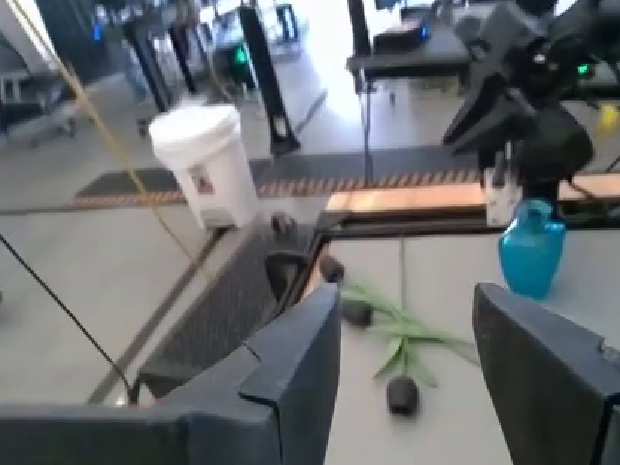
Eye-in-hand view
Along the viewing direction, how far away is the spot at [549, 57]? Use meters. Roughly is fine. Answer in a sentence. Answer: It's 0.4 m away.
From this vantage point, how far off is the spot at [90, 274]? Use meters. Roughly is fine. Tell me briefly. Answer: Around 2.6 m.
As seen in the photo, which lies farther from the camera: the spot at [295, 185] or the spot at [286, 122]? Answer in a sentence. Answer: The more distant is the spot at [286, 122].
